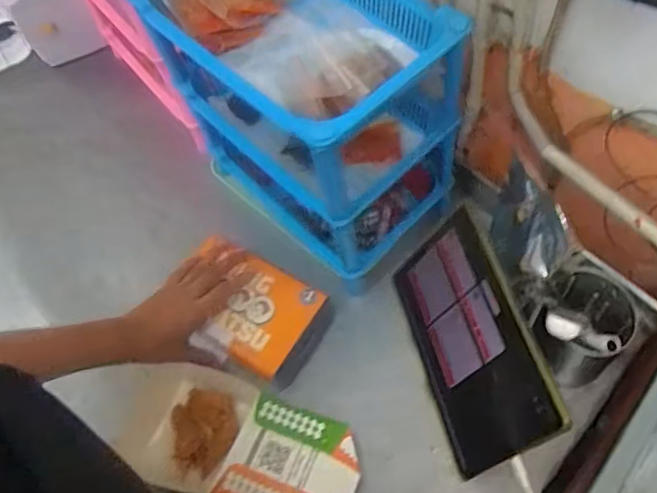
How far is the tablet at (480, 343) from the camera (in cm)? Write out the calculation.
Opposite edges: (422, 244), (522, 455)
Actual size: about 25.9 cm
Size in pixels = sqrt((522 - 422)^2 + (455 - 244)^2) = 233 px
Focal length: about 570 px
Distance from the camera = focal length * actual size / size in pixels = 570 * 25.9 / 233 = 63.4 cm
